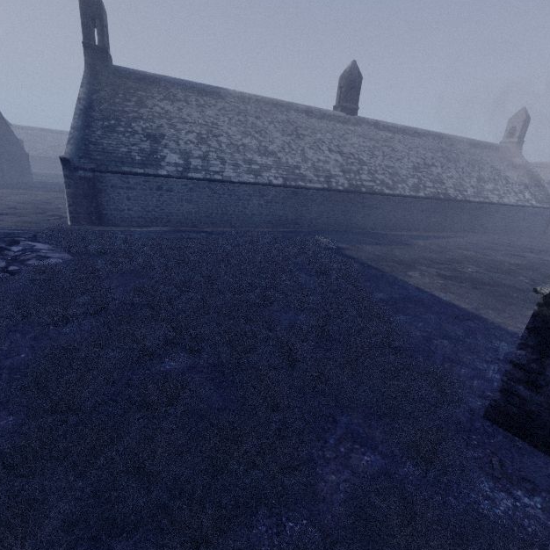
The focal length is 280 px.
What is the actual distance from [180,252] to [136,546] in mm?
8635

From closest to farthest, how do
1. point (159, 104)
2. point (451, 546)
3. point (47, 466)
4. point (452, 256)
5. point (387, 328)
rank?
point (451, 546)
point (47, 466)
point (387, 328)
point (452, 256)
point (159, 104)

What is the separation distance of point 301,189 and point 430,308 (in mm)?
12579

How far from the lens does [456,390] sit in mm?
4646

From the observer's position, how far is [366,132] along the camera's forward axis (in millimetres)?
24844

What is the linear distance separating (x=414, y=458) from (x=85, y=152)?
18.0 m

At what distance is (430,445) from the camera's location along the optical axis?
11.6 feet

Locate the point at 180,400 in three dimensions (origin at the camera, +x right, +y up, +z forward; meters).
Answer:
(-1.33, -1.75, 3.94)

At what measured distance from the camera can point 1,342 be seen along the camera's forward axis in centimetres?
514

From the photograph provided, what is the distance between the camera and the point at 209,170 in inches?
649

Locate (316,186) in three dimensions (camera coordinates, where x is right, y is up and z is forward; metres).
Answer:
(2.80, 5.94, 18.85)

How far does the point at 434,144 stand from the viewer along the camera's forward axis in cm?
2760

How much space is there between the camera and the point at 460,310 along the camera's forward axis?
8.57m

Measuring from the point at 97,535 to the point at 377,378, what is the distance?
3.98m

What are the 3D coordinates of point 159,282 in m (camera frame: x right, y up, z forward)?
(-2.96, -0.19, 7.17)

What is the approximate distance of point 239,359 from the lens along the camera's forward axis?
4775mm

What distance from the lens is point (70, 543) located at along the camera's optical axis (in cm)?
235

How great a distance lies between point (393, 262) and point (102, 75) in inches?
804

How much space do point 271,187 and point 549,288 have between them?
15792 mm

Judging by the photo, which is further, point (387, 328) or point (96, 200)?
point (96, 200)

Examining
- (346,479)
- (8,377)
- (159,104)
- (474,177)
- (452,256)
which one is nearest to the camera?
(346,479)

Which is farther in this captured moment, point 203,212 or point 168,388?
point 203,212

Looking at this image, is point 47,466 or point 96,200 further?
point 96,200
